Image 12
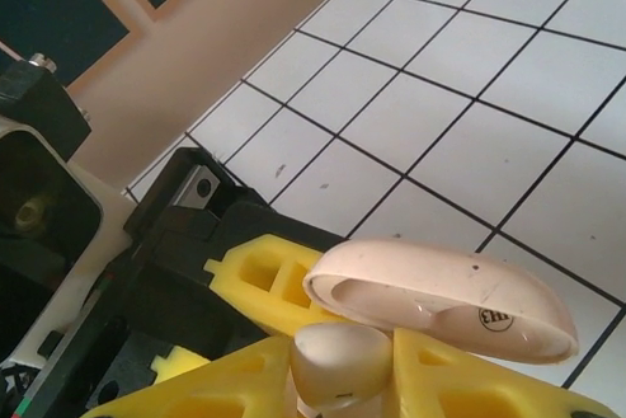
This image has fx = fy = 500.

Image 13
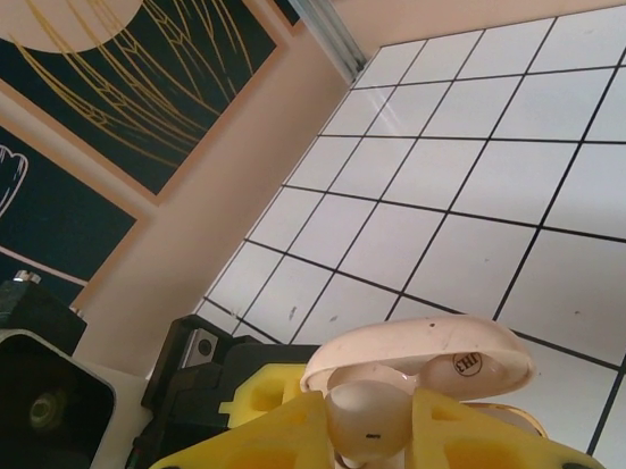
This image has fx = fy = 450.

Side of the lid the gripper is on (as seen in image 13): left
